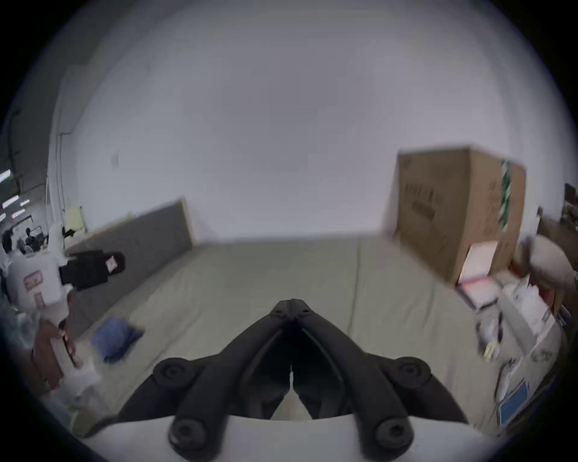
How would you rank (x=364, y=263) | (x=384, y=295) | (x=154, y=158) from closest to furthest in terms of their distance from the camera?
(x=384, y=295) → (x=364, y=263) → (x=154, y=158)

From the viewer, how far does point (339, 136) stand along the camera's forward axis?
87.8 cm

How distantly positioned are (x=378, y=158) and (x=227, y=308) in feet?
3.585

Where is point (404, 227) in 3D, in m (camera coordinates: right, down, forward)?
(0.701, -0.025, 0.887)

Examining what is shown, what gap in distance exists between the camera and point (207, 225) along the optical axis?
1227mm

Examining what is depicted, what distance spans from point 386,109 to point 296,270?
107.0cm

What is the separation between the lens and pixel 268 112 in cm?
88.2

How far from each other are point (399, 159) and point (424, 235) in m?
0.504

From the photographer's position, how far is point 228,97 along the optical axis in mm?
865

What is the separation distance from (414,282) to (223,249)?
1062 millimetres

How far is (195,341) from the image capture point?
395 millimetres

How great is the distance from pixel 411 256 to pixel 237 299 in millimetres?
806

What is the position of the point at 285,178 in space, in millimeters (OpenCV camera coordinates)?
(-23, -326, 1022)

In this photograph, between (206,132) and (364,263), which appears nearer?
(364,263)

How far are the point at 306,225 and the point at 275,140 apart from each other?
575 mm

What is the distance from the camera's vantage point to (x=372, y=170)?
3.002 ft

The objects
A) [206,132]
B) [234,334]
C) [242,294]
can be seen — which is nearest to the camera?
[234,334]

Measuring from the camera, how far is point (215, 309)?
0.541 m

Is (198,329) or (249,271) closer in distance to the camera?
(198,329)

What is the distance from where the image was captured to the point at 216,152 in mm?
1023

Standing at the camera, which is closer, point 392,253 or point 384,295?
point 384,295

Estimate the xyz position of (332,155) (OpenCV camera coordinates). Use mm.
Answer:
(257, -451, 926)

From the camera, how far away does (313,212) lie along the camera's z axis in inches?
42.05
